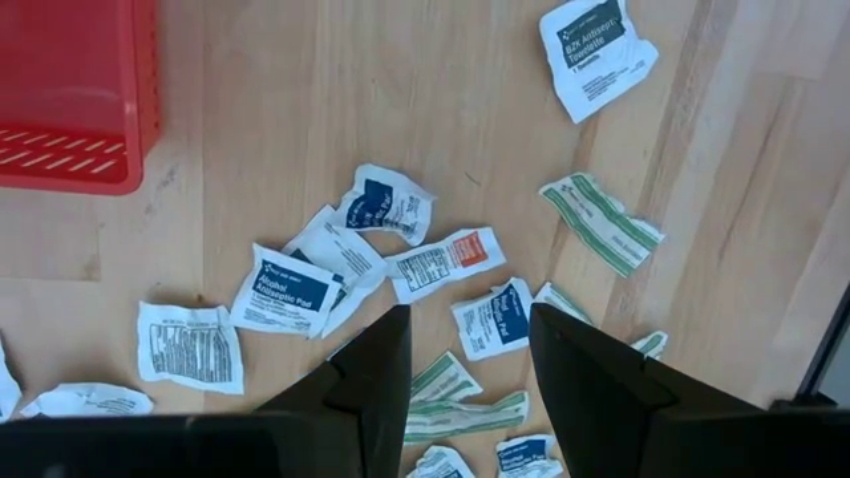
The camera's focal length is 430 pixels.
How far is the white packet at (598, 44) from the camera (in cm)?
21.3
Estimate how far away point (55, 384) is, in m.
0.221
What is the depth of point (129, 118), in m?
0.140
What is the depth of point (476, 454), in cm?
28.7
